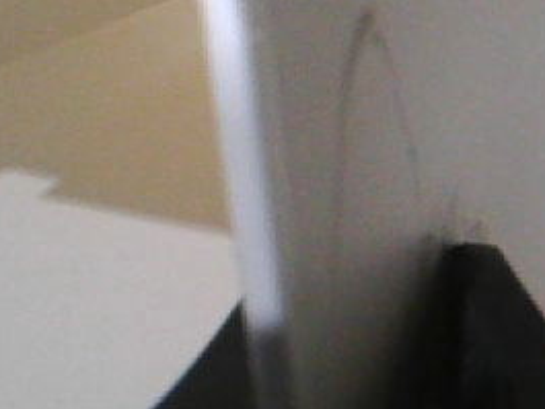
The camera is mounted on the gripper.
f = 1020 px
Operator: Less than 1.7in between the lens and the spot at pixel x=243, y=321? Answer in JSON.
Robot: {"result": false}
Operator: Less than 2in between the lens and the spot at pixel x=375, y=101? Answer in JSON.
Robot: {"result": false}
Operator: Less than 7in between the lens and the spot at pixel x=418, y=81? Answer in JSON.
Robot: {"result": true}
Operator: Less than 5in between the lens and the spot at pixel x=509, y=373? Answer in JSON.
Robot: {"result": true}
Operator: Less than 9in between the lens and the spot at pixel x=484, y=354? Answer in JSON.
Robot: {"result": true}
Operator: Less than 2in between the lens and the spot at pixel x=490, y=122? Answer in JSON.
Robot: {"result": false}
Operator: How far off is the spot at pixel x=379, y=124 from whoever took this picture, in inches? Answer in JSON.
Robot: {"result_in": 3.4}
